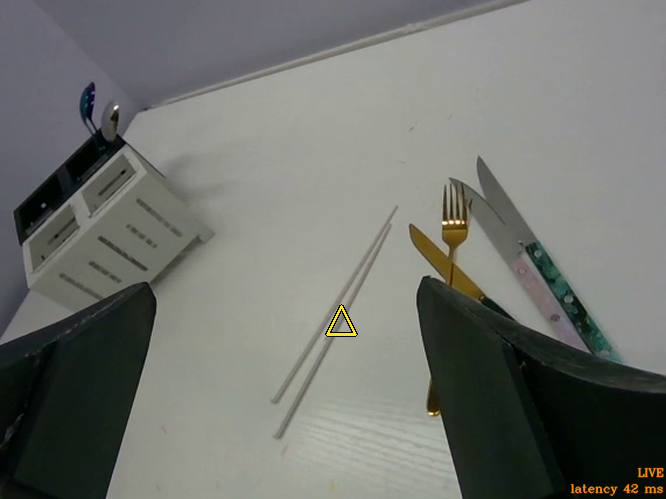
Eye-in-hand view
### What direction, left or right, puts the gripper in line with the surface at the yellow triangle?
right

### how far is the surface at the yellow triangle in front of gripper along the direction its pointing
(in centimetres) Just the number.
13.6

